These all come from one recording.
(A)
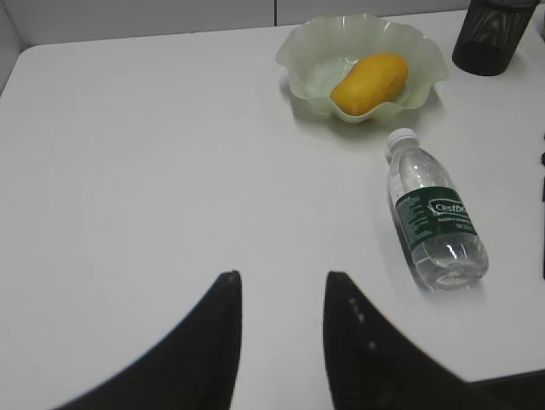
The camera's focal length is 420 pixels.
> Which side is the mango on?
right
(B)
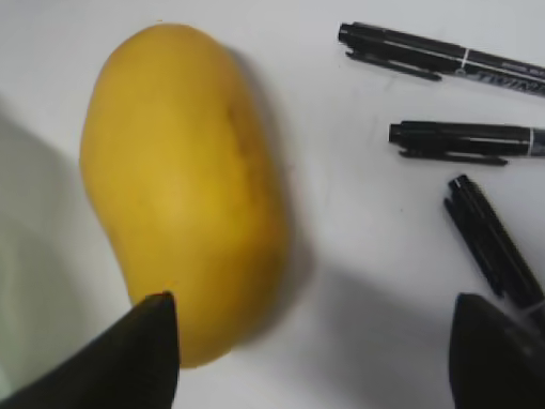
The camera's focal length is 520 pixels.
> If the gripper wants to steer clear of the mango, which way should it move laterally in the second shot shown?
right
